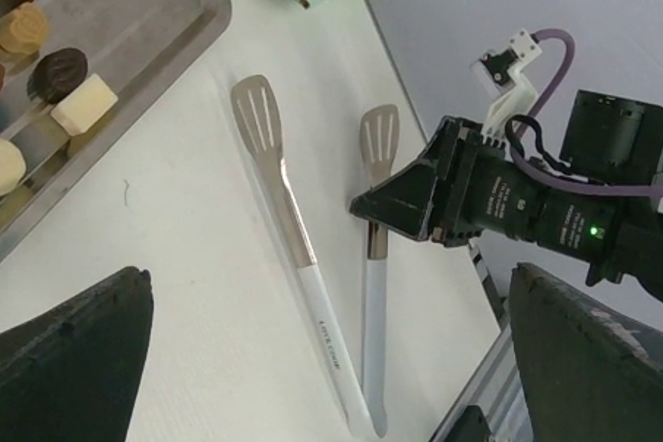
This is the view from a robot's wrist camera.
To push the steel tray at (133, 2) off the farther of the photo's left and right edges, which side of it do I poke, right or left? Answer: left
The steel tray at (133, 2) would fall on which page of a book spread, left or right, if the image is printed as-is? Answer: left
